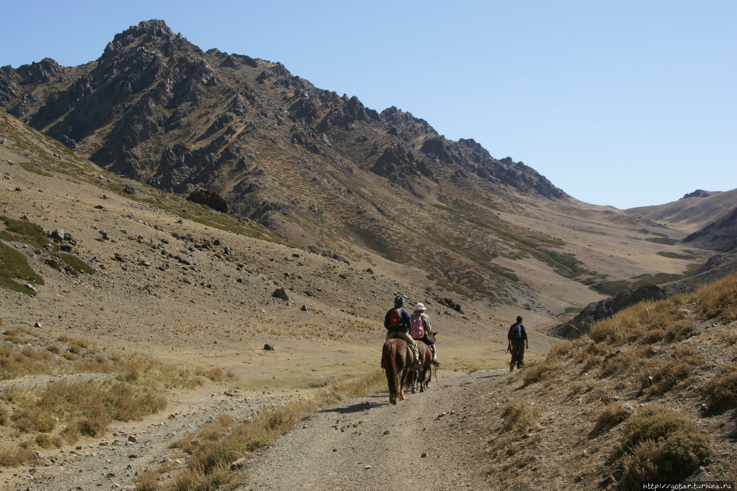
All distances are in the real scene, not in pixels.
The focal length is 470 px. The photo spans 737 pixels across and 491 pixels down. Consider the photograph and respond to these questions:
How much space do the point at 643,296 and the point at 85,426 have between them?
78.8 meters

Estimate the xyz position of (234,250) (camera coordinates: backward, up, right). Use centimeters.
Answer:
(-6131, -60, -1750)

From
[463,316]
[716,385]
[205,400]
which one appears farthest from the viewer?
[463,316]

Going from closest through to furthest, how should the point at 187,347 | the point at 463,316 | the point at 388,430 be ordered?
the point at 388,430 → the point at 187,347 → the point at 463,316

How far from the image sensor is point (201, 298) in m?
43.9

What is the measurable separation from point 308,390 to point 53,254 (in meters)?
26.0

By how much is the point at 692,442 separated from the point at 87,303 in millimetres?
36721

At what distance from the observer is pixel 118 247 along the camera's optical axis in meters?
43.9

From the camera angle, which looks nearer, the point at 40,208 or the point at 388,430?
the point at 388,430

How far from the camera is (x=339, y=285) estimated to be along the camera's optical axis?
64312 millimetres

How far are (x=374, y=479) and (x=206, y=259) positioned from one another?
4834 centimetres

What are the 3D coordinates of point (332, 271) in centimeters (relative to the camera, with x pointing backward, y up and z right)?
(-6750, -380, -516)

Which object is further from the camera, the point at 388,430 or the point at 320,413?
the point at 320,413

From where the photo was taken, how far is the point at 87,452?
1190 cm

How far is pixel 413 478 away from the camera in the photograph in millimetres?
7199

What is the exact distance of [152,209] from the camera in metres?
67.6

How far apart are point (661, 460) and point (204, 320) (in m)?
38.3

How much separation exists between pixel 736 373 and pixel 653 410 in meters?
1.30

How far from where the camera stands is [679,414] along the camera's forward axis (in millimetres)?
6316

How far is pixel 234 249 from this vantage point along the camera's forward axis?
202ft

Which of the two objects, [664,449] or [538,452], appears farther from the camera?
[538,452]

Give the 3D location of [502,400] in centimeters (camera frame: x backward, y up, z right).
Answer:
(-1095, -361, 313)

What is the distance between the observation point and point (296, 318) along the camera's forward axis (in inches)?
1944
